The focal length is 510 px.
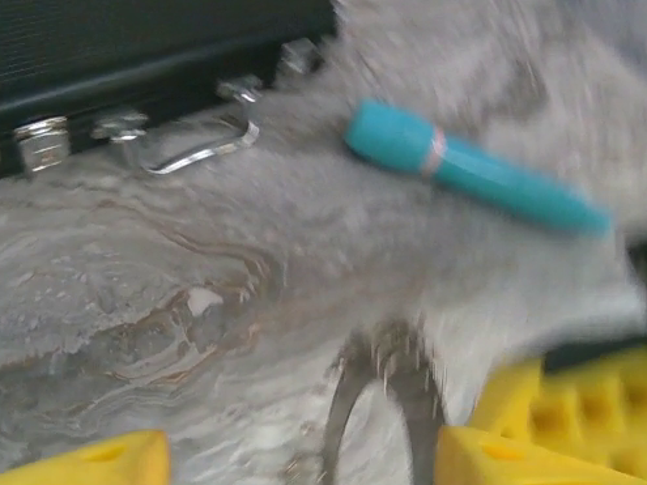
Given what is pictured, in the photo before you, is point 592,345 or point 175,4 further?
point 175,4

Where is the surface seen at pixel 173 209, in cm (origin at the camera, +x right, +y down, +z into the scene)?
(-10.2, -2.2, 34.3)

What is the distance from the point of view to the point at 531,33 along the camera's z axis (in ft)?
1.966

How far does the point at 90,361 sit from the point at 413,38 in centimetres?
42.8

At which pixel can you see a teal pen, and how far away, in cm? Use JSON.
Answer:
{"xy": [469, 166], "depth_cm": 40.8}

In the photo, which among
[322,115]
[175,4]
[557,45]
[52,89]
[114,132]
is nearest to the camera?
[52,89]

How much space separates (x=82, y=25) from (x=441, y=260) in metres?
0.292

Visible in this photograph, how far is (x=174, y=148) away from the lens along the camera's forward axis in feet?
1.211

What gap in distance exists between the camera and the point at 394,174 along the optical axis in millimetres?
422

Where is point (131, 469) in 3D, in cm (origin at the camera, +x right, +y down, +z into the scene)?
(-2.8, 3.3, 7.2)

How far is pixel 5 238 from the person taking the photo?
0.978 feet

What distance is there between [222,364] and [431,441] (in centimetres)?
13.8

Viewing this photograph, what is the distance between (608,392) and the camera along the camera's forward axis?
138 mm

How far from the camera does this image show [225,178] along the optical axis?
370 millimetres

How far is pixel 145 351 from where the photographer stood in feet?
0.954

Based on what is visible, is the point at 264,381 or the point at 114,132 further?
the point at 114,132

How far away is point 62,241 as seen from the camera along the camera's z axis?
30.8 cm

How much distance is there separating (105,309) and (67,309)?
0.069ft
